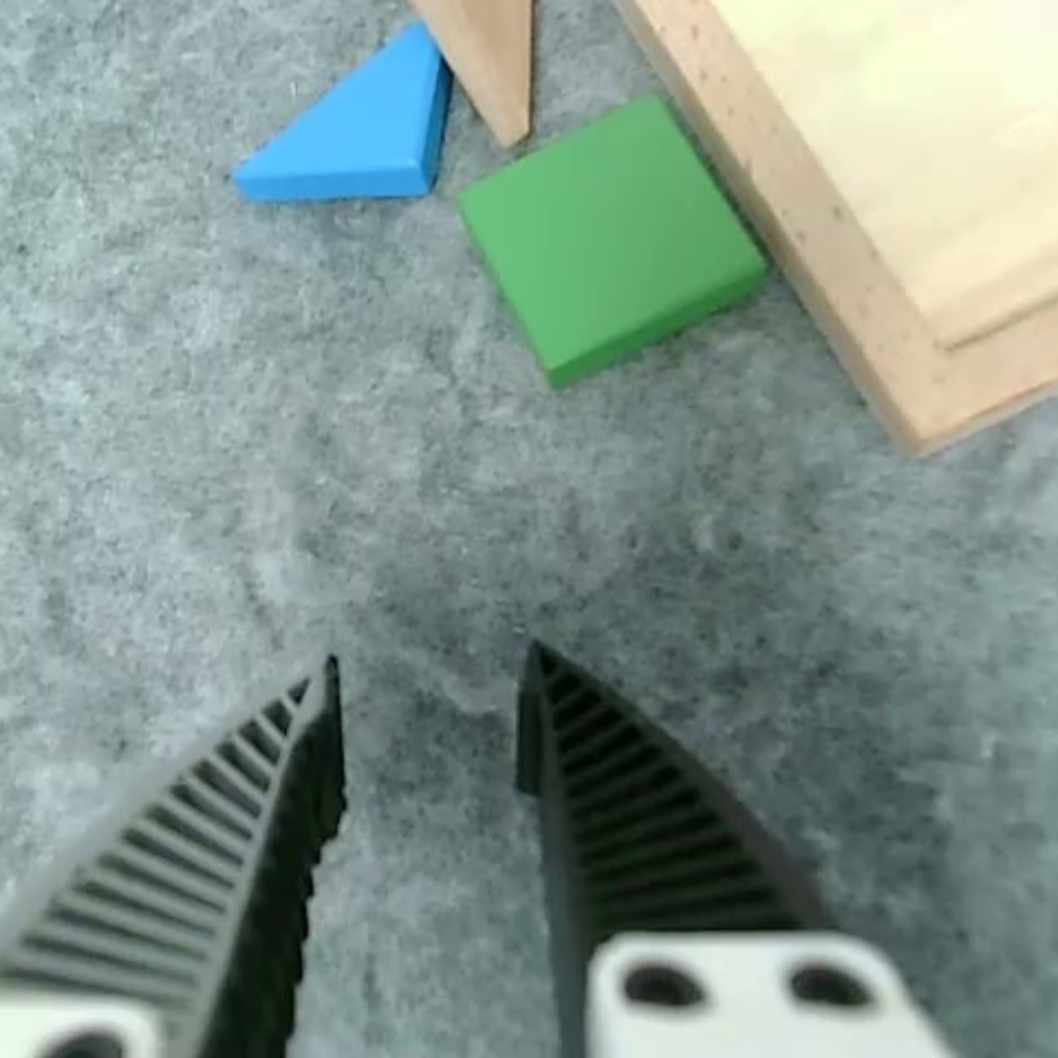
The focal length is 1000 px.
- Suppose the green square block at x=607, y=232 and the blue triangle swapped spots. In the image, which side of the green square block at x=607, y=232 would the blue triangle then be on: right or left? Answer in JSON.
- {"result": "right"}
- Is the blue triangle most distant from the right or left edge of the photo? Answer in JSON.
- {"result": "right"}
